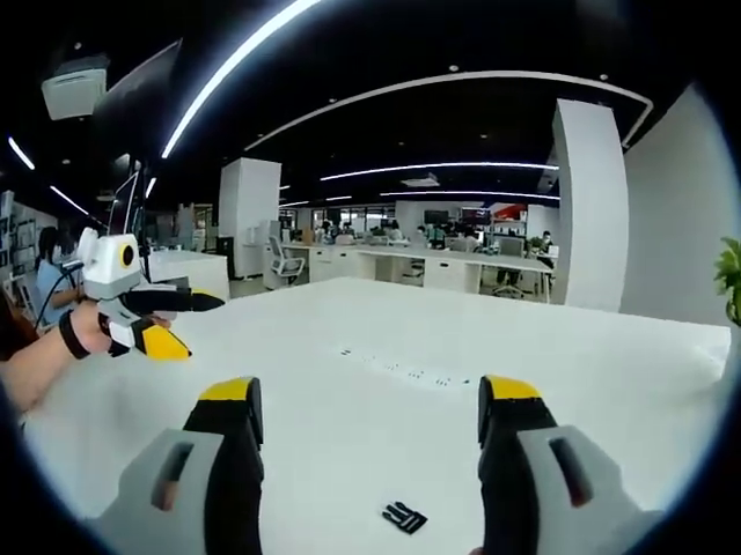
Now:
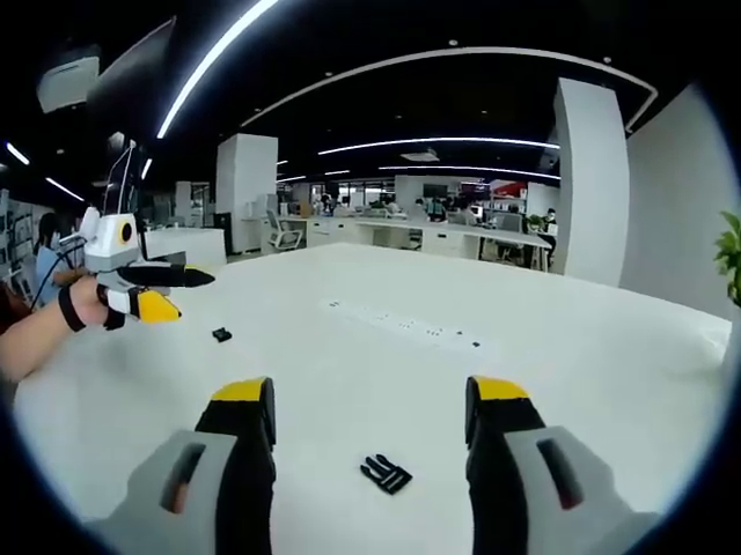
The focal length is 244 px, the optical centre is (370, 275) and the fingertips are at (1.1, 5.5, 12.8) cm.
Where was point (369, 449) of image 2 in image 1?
[388, 497]
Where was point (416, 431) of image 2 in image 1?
[429, 479]
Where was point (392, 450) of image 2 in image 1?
[408, 497]
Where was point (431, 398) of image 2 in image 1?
[441, 447]
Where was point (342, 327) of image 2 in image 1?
[349, 373]
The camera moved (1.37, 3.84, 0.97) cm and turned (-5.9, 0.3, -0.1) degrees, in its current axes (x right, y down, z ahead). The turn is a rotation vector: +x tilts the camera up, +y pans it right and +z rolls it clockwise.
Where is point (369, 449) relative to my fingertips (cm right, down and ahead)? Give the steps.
Match in image 1: (388, 497)
Lens distortion: too large to triangulate
Depth ≈ 13.9 cm
Right of the camera ≈ 0.0 cm
Down from the camera ≈ 12.2 cm
From the fingertips = (right, down, depth) - fingertips = (0.0, 12.2, 13.9) - (1.1, 5.5, 12.8) = (-1.1, 6.7, 1.1) cm
Would the fingertips close on that exact spot? no
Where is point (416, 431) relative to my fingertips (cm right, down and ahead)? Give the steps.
Match in image 1: (429, 479)
Lens distortion: too large to triangulate
Depth ≈ 15.4 cm
Right of the camera ≈ 3.5 cm
Down from the camera ≈ 11.8 cm
From the fingertips = (right, down, depth) - fingertips = (3.5, 11.8, 15.4) - (1.1, 5.5, 12.8) = (2.4, 6.3, 2.6) cm
Would the fingertips close on that exact spot? no
